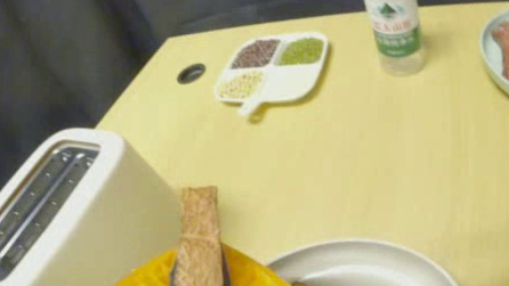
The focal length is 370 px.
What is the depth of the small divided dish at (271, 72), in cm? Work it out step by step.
Real size ~ 17.4 cm
Edges: (214, 86), (328, 55)
Size in pixels = sqrt((328 - 214)**2 + (86 - 55)**2) = 118 px
Distance = focal length * real size / size in pixels = 370 * 17.4 / 118 = 54.6 cm
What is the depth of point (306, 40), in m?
0.552
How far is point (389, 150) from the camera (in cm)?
35.7
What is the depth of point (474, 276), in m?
0.215
